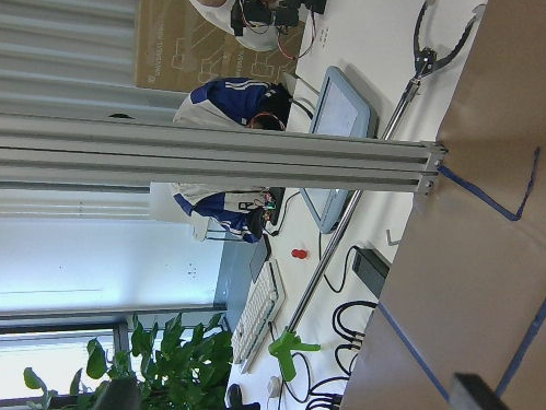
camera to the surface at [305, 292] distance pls 101.3 centimetres.
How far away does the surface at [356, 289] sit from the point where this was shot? 97.7 centimetres.
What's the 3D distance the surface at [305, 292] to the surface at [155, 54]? 221.8 centimetres.
